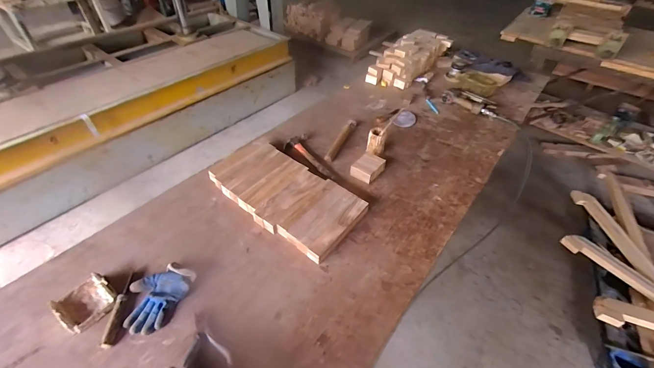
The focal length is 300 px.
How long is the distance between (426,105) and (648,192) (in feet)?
5.538

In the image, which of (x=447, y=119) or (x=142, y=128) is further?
(x=142, y=128)

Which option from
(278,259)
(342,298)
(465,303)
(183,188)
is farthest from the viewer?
(465,303)

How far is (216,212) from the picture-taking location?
0.974m

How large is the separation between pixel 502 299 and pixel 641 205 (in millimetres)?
1236

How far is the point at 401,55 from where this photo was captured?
150.9cm

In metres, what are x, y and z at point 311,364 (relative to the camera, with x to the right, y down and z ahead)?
(-0.035, 0.396, 0.665)

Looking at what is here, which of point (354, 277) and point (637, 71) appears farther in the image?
point (637, 71)

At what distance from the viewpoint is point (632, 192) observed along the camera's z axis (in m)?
1.913

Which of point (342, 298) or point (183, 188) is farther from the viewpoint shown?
point (183, 188)

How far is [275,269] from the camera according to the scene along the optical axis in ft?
2.736

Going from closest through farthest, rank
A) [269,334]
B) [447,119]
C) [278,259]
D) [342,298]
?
[269,334] < [342,298] < [278,259] < [447,119]

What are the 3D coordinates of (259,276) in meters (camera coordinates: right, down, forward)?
(-0.182, 0.250, 0.818)

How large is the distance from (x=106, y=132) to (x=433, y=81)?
1873 millimetres

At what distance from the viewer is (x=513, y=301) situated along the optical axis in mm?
1489

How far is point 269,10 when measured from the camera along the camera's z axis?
240.8 cm

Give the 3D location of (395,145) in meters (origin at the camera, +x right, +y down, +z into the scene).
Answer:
(0.277, -0.154, 1.228)

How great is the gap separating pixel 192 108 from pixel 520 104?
6.401 feet

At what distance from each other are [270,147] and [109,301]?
2.125 ft

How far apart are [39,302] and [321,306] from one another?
69.4 centimetres

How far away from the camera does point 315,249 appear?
2.744 feet

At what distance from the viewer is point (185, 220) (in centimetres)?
94.5

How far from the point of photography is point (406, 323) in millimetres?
1396
